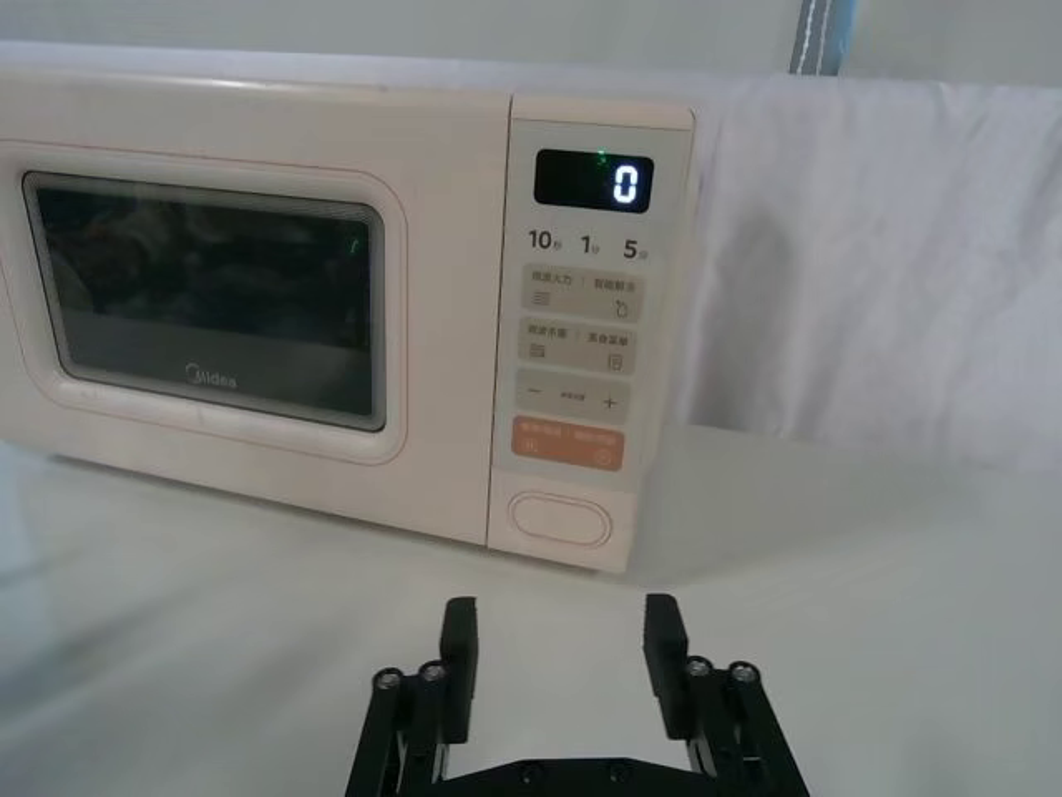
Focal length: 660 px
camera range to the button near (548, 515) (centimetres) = 35.9
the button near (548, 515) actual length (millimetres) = 56
